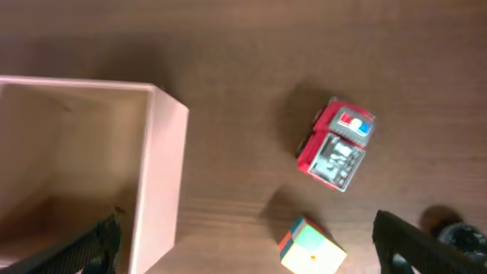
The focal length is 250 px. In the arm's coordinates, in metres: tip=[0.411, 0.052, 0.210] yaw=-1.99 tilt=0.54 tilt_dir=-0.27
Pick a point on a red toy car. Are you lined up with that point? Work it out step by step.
Red toy car: at (334, 144)
Going straight down, the gripper lands at: (257, 181)
Error right in the picture ≈ 0.077 m
Error up in the picture ≈ 0.042 m
Picture right, in the arm's axes = (cos(yaw), sin(yaw)) = (cos(-1.99), sin(-1.99)) = (-0.407, -0.913)
Picture up, in the arm's axes = (-sin(yaw), cos(yaw)) = (0.913, -0.407)
Move = error right · picture right + error up · picture up = 0.077 · (-0.407, -0.913) + 0.042 · (0.913, -0.407) = (0.007, -0.087) m
New position = tip + move = (0.411, 0.052) + (0.007, -0.087) = (0.418, -0.035) m
Length of the move = √(0.007² + (-0.087)²) = 0.087 m
Lined up (within 0.02 m)? 0.087 ≥ 0.02, so no
